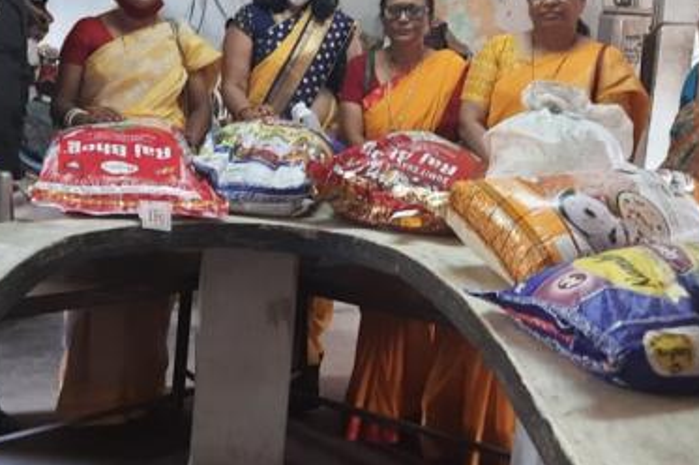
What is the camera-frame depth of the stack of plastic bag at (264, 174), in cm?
216.8
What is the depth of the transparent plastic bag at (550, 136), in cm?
194.8
